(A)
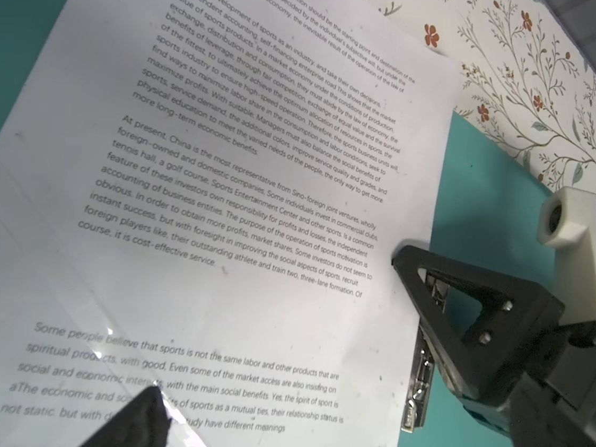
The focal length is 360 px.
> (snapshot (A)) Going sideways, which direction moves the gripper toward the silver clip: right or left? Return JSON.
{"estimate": "right"}
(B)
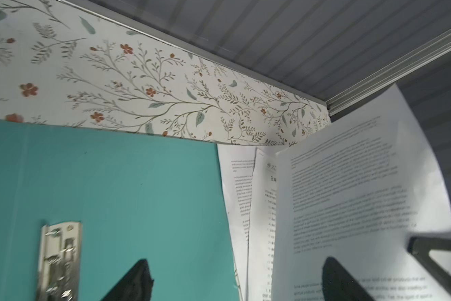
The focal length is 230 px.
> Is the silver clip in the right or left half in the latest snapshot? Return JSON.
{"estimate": "left"}
